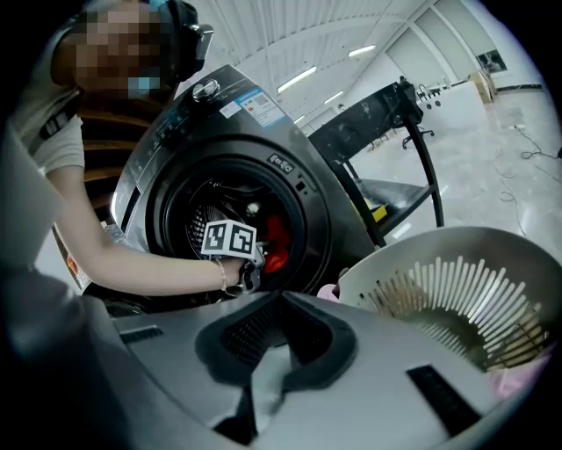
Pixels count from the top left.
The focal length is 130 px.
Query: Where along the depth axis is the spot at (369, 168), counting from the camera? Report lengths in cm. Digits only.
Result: 208.3
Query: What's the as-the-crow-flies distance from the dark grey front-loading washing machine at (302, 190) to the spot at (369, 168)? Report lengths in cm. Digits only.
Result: 257.0
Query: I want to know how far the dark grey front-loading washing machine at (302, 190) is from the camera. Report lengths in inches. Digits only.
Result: 11.4
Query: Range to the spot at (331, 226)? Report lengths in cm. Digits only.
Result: 31.5
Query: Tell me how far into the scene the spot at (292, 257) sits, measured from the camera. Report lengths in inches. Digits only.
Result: 13.3
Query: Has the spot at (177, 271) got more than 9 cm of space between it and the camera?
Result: yes
